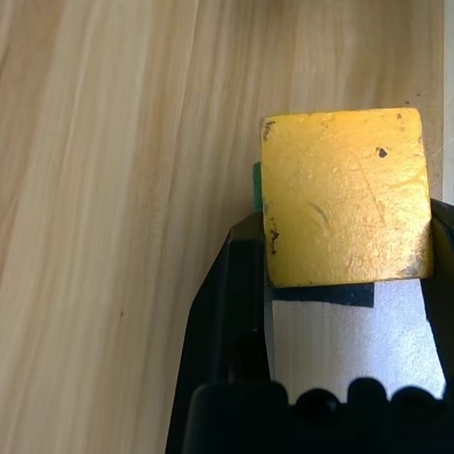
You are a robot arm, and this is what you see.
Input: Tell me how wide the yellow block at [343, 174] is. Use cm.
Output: 4.0 cm, roughly.
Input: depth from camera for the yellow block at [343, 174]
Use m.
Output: It's roughly 0.110 m from the lens.
